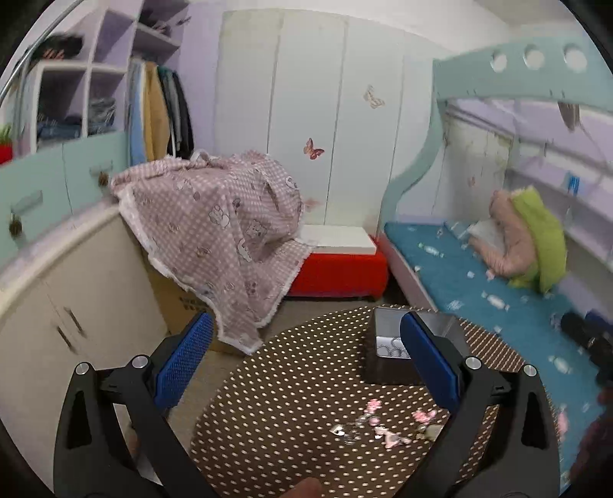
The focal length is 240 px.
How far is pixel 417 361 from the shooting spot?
0.286 ft

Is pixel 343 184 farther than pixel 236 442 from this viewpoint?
Yes

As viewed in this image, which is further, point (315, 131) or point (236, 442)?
point (315, 131)

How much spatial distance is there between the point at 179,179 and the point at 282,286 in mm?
718

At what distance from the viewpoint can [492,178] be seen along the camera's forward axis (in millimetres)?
1422

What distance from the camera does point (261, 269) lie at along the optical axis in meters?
1.070

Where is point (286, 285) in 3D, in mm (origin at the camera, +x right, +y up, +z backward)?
(-107, -202, -1204)

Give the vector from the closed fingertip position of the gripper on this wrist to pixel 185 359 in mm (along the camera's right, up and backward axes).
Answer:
(-50, -12, 50)

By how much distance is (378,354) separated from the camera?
0.253 meters

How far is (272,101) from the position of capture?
3.918 feet

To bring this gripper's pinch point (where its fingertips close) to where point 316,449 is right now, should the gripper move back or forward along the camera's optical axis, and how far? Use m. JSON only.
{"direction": "forward", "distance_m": 0.065}

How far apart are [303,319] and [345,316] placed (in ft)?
3.143

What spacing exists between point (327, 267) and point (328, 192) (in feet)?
1.622

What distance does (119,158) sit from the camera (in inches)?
26.97

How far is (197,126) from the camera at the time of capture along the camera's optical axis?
115.2cm

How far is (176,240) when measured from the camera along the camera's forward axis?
0.743 metres

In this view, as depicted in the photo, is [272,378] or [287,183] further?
[287,183]

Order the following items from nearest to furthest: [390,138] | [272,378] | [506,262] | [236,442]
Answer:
[236,442]
[272,378]
[506,262]
[390,138]

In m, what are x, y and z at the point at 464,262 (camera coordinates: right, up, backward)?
(0.928, -0.092, -1.158)

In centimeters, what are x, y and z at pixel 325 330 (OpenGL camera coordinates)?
(3.1, -13.9, -37.3)

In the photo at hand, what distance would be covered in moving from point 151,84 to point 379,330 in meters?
1.230

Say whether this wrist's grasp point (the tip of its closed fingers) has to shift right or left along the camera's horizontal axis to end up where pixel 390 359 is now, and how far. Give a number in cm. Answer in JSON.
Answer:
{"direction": "right", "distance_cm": 10.2}

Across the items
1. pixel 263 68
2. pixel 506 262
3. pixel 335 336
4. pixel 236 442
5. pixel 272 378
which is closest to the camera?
pixel 236 442

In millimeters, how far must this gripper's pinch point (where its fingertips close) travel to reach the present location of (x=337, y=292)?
1308

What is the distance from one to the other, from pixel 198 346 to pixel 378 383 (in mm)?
279

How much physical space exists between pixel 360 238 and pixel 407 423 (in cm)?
125.8

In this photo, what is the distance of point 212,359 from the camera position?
3.321 ft
